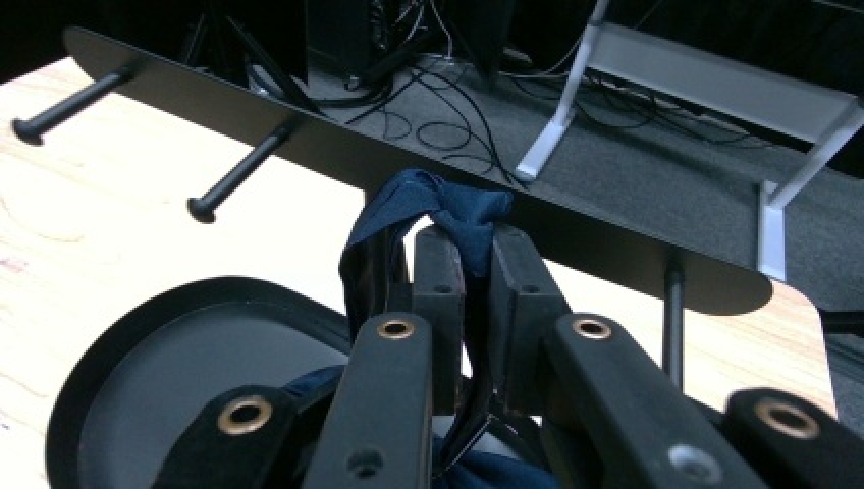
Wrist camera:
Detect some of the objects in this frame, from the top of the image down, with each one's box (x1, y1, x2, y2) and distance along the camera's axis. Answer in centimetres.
1. white metal desk leg: [516, 0, 609, 181], 143.9 cm
2. black cable: [314, 77, 393, 108], 166.8 cm
3. white metal desk leg: [758, 100, 864, 281], 136.1 cm
4. black round tray: [47, 277, 350, 487], 25.6 cm

